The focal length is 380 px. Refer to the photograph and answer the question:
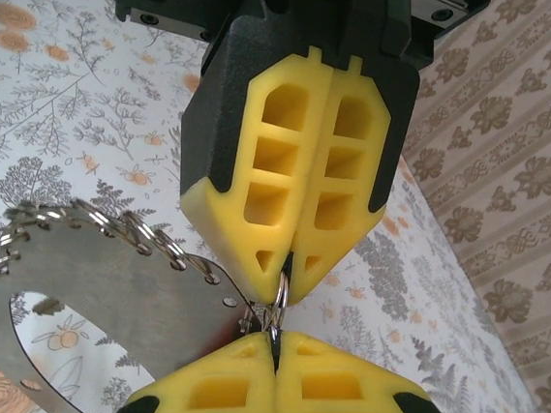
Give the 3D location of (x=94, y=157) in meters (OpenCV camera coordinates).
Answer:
(-0.161, -0.044, 0.333)

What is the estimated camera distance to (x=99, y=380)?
0.236m

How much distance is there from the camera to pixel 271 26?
0.082 meters

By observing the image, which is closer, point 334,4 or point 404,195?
point 334,4

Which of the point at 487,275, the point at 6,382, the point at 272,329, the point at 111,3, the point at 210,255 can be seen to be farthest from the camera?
the point at 487,275

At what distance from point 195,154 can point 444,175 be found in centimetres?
69.4

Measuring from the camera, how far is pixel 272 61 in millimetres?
83

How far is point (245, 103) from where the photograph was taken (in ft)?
0.273

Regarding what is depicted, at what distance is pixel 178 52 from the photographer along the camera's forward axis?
50.9cm

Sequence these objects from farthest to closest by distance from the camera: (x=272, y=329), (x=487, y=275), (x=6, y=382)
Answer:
(x=487, y=275)
(x=6, y=382)
(x=272, y=329)

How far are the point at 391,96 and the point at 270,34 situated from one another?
1.39 inches

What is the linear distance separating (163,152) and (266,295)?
0.318 metres

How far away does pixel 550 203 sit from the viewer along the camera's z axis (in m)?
0.557

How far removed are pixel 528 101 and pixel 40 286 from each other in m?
0.717

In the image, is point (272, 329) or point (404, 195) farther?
point (404, 195)

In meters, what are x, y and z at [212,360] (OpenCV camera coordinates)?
(-0.013, 0.031, 0.075)

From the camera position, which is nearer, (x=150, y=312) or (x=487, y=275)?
(x=150, y=312)

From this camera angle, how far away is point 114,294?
10.9 centimetres

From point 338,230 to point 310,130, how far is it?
0.028 m

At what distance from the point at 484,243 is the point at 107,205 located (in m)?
0.579

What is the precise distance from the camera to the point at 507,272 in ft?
1.923

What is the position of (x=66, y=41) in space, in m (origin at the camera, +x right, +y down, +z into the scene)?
(-0.225, -0.178, 0.400)

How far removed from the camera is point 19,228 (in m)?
0.097
